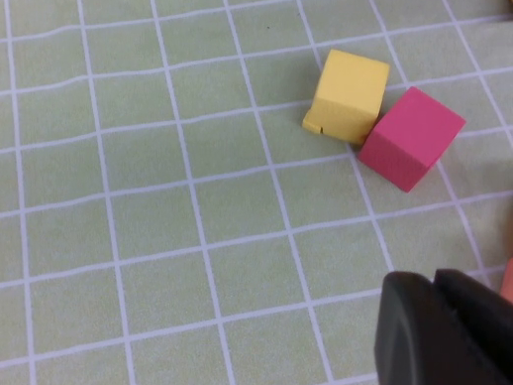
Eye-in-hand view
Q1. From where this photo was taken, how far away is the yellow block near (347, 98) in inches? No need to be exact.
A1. Its depth is about 13 in.

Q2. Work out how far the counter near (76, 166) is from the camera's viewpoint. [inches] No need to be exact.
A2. Roughly 14 in from the viewpoint.

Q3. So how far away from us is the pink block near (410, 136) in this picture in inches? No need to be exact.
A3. Close to 13 in.

